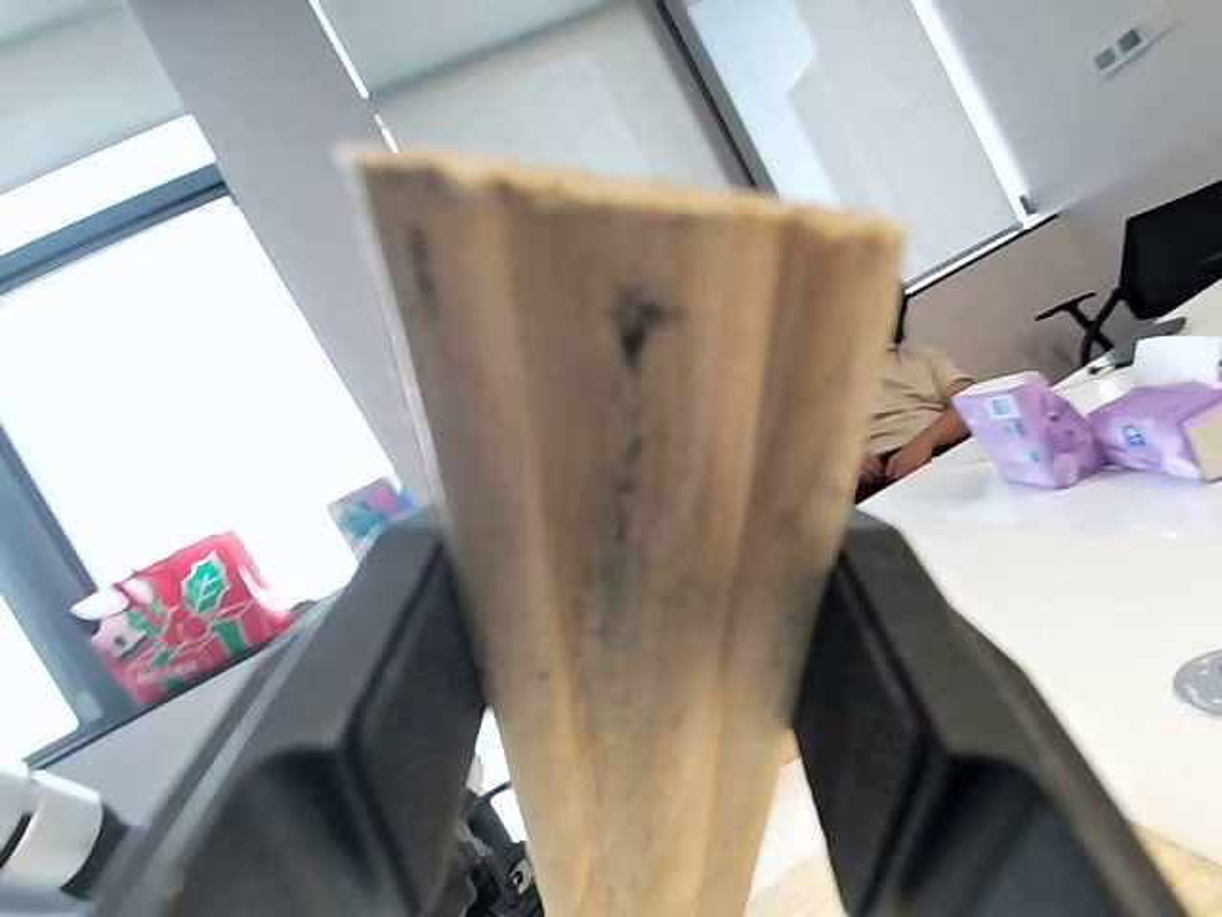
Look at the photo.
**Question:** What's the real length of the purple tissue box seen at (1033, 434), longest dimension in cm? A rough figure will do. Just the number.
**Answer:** 13

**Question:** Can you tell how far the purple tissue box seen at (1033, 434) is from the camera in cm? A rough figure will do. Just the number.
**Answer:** 59

